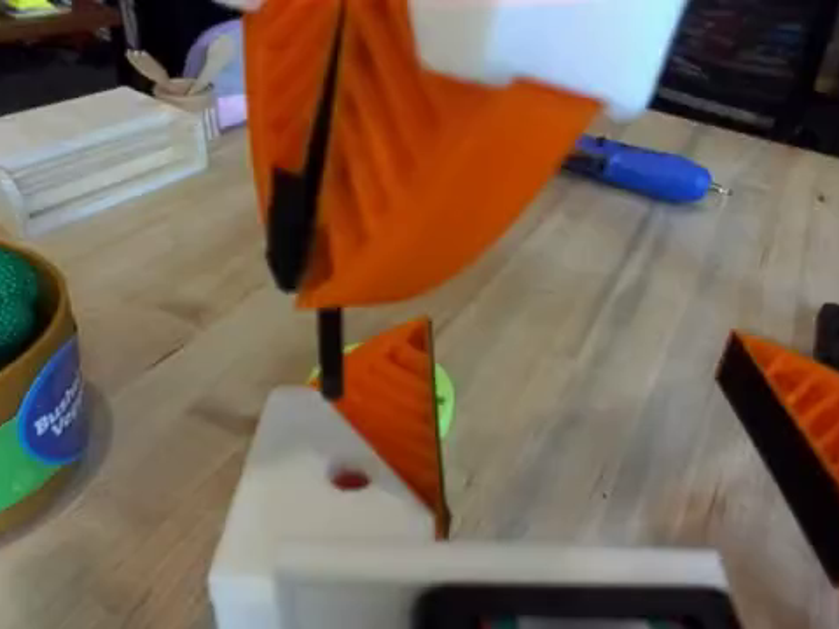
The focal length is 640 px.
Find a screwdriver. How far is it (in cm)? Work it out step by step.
Location: (663, 175)
Opposite edges: (642, 195), (653, 151)
Size in the image = √((653 − 642)² + (195 − 151)²) = 45 px
Physical size ≈ 4.6 cm
Distance from the camera = focal length × physical size / size in the image = 640 × 4.6 / 45 = 65.4 cm
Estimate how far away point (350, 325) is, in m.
0.450
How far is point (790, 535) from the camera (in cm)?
34.8
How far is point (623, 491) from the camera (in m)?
0.360
